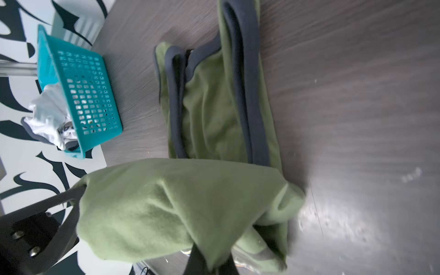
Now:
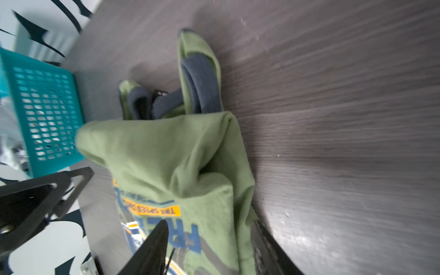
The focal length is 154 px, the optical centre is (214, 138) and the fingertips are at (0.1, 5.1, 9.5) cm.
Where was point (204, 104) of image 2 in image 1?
[247, 40]
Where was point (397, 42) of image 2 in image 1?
out of view
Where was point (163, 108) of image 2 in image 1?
[201, 56]
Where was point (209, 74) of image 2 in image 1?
[249, 6]
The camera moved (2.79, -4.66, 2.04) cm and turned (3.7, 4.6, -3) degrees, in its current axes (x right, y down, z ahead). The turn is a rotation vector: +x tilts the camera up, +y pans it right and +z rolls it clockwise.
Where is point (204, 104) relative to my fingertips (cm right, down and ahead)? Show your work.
Match in image 1: (247, 40)
Lens distortion: small, but non-square pixels can throw off triangulation
Estimated depth: about 12.1 cm
Right of the camera: about -0.8 cm
Down from the camera: about -2.4 cm
From the fingertips = (right, down, depth) - fingertips = (-0.8, -2.4, 12.1) - (0.1, 5.1, 9.5) = (-0.9, -7.5, 2.6) cm
Is that point where the fingertips would close? no
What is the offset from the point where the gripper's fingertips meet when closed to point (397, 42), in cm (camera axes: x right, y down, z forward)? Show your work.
Match in image 1: out of view, so can't triangulate
Estimated depth: about 7.8 cm
Right of the camera: about 9.3 cm
Down from the camera: about -4.5 cm
From the fingertips = (right, down, depth) - fingertips = (9.3, -4.5, 7.8) - (0.1, 5.1, 9.5) = (9.2, -9.6, -1.7) cm
Is that point where the fingertips would close? no
